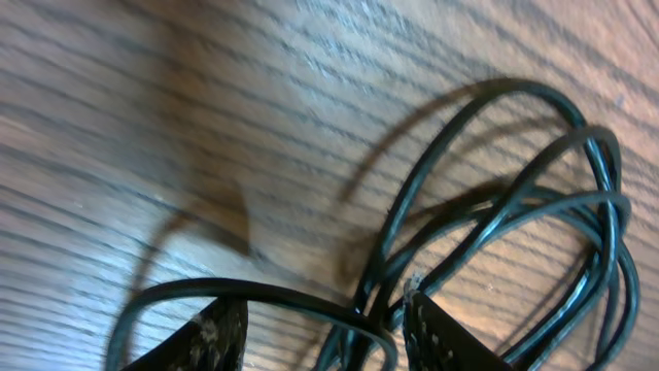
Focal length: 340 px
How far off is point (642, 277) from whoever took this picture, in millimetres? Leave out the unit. 175
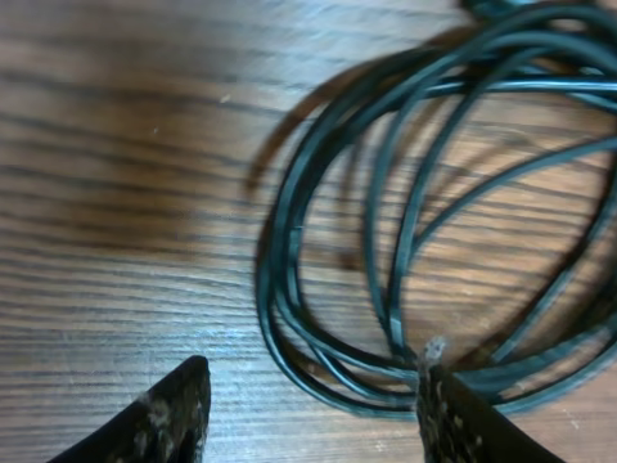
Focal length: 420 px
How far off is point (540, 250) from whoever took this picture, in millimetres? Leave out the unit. 144
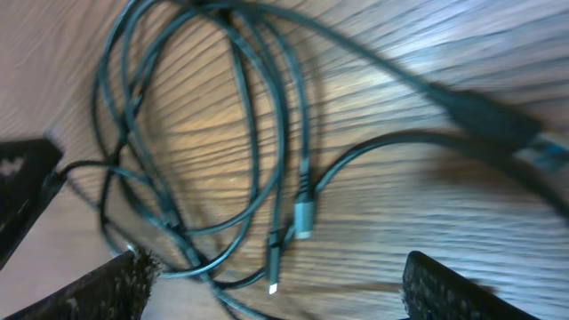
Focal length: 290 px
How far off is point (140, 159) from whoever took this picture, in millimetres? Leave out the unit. 232
